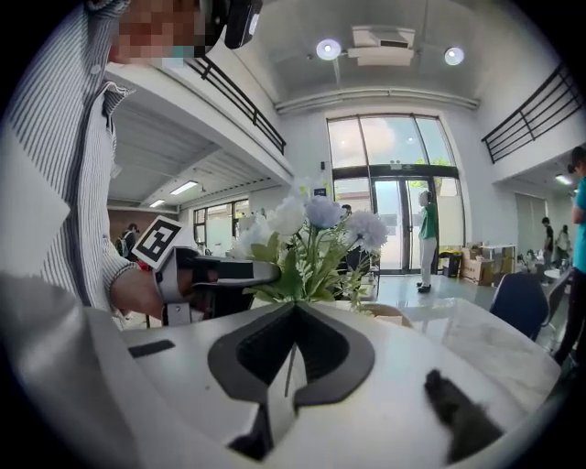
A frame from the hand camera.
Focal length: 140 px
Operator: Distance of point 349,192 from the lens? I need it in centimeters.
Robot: 321.9
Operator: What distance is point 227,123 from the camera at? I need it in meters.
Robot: 1.407
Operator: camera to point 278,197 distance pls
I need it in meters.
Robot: 3.585
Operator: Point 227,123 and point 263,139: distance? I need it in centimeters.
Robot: 74.4
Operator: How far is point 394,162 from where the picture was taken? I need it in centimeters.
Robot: 276.9
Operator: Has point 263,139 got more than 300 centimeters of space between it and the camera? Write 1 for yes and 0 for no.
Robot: 0
